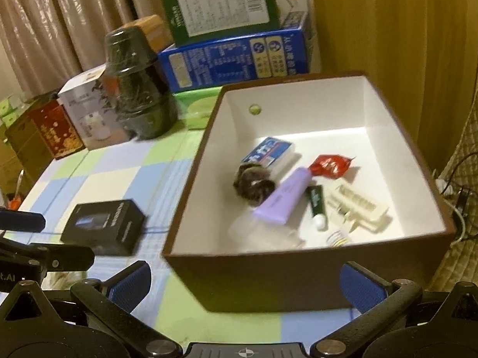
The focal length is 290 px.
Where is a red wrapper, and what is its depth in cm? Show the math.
Position in the image: (331, 166)
Endpoints: (312, 163), (348, 168)
Size in pixels = sqrt((348 - 312)^2 + (168 - 163)^2) = 36 px
Actual size ≈ 5.4 cm
Distance from the camera = focal length * actual size / size in pixels = 290 * 5.4 / 36 = 43.5 cm
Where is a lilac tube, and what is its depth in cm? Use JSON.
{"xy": [275, 210], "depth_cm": 36.1}
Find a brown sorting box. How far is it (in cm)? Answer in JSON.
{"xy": [324, 114], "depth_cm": 49.1}
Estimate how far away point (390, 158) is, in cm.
36.3
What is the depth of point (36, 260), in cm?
13.3
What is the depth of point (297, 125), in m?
0.51
